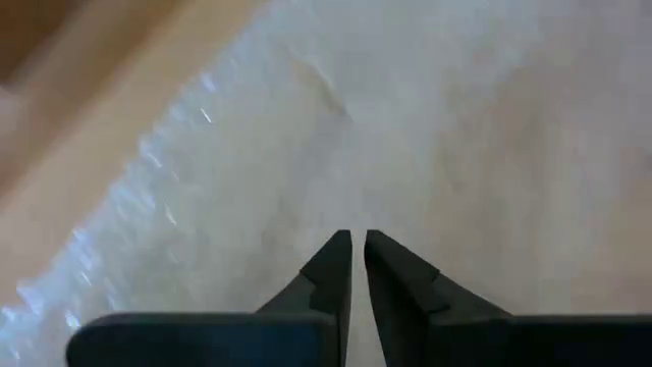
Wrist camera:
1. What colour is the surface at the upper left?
Light brown or tan
2. Where along the depth axis is pixel (394,320), counting from the camera? Reply in plain English.
Pixel (394,320) has a depth from the camera of 7.4 cm.
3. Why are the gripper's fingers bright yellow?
The gripper's fingers are actually black, not yellow.
4. Taking depth into account, what's the distance between pixel (95,279) and the wrap near (428,122)? Reply in plain English.
distance from pixel (95,279) to the wrap near (428,122) is roughly 18.7 cm
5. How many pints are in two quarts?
Four pints
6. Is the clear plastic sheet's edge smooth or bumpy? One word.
Bumpy
